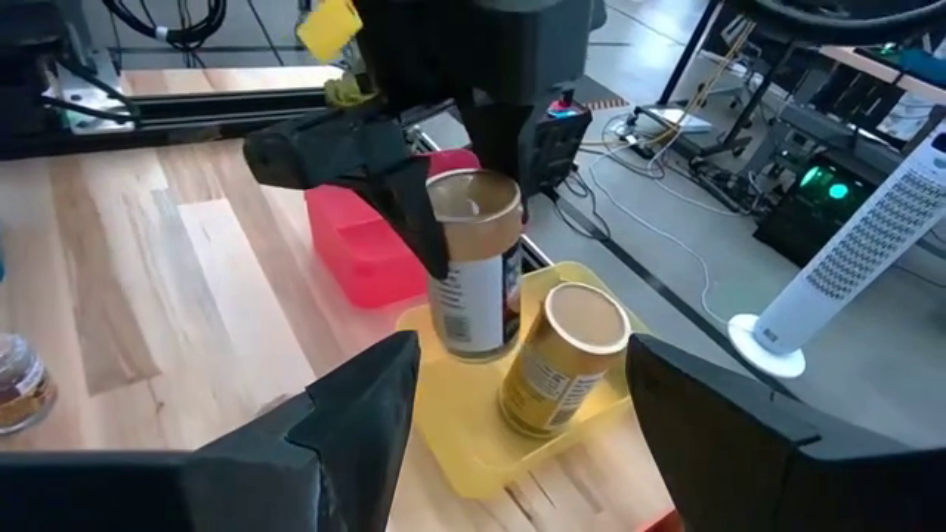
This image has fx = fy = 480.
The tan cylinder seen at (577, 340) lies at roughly two hundred ninety-four millimetres from the camera.
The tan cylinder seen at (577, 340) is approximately fifty-four millimetres in width.
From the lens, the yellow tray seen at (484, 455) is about three hundred forty-four millimetres away.
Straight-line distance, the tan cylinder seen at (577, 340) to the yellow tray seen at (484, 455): one hundred eighteen millimetres.
